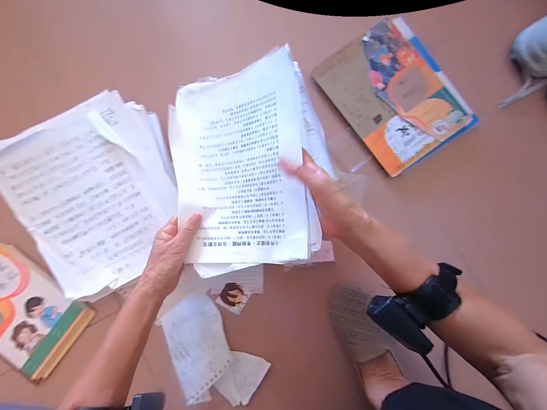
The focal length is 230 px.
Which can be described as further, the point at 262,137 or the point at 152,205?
the point at 152,205

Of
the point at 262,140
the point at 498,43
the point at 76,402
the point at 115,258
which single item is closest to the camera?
the point at 76,402

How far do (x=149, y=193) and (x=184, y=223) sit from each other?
0.106 meters

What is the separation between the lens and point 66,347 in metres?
0.412

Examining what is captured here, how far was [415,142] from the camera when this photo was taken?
0.430 m

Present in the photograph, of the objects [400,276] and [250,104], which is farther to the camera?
[250,104]

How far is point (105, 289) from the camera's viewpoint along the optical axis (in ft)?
1.267

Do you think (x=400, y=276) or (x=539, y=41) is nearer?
(x=400, y=276)

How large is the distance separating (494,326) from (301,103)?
0.404m

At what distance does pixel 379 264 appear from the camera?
0.284 meters

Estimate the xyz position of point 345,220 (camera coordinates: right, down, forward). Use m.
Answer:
(0.085, 0.018, 0.274)

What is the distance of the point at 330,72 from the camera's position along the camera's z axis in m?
0.439

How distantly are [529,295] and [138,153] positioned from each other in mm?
1005

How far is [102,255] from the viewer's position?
1.309 feet

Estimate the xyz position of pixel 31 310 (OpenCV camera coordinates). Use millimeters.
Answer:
(-428, 187, 411)

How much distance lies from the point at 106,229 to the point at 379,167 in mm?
506

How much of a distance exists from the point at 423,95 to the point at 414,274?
34.9 centimetres

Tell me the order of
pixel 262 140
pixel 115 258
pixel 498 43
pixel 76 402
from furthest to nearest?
pixel 498 43 → pixel 115 258 → pixel 262 140 → pixel 76 402

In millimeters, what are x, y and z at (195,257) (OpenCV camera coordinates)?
(-121, 82, 358)

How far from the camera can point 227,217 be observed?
0.372 meters

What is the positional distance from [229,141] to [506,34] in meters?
0.598

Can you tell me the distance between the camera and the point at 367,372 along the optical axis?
1.177 ft

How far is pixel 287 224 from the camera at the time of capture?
332mm
